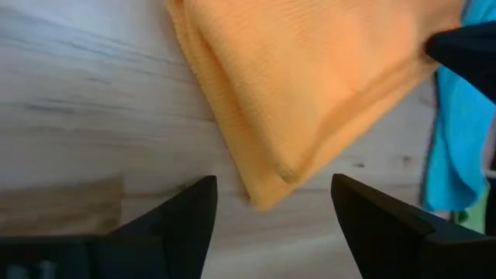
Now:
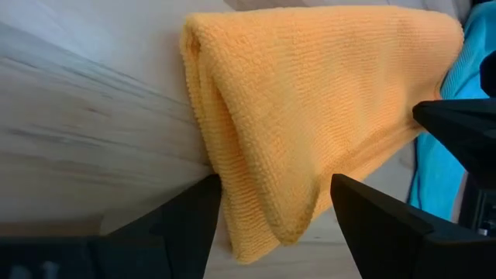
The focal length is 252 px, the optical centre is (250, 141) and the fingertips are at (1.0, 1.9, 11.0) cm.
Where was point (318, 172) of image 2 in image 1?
[323, 115]
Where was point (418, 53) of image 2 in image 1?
out of view
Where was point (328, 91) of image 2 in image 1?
[327, 30]
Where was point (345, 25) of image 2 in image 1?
out of view
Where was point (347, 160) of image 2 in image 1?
[356, 101]
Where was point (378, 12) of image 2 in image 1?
out of view
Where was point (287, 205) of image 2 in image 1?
[290, 150]
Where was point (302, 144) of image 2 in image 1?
[302, 87]
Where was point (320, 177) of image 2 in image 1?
[325, 120]
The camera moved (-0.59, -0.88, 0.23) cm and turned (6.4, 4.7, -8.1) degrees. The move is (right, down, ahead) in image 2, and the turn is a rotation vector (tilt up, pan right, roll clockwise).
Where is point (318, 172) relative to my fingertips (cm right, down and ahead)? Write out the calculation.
Same point in image 1: (323, 115)
Lens distortion: small
Without the rotation = (323, 115) rotated by (-6.4, -4.7, 8.1) degrees = (302, 152)
Shift in y = 152 - 172 = -20 px
Pixels from centre = 152 - 141 = 11 px
Depth = (focal length · move down - pixels from centre · move ahead) / shift = (252 · (-0.88) - 11 · 0.23) / (-20) = (-221.76 - 2.53) / (-20) = -224.29 / (-20) = 11.2 cm
Right of the camera = (x - centre x) · depth / focal length = (318 - 250) · 11.2 / 252 = 3.0 cm
Down from the camera = (y - centre y) · depth / focal length = (172 - 141) · 11.2 / 252 = 1.4 cm
From the fingertips = (right, down, depth) - fingertips = (3.0, 1.4, 11.2) - (1.0, 1.9, 11.0) = (2.0, -0.5, 0.2) cm
Would the fingertips close on that exact spot? maybe
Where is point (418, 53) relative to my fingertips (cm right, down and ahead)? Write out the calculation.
Same point in image 1: out of view, so can't triangulate
Depth ≈ 16.0 cm
Right of the camera ≈ 10.8 cm
Down from the camera ≈ -5.7 cm
From the fingertips = (right, down, depth) - fingertips = (10.8, -5.7, 16.0) - (1.0, 1.9, 11.0) = (9.8, -7.6, 5.0) cm
Would the fingertips close on that exact spot? no
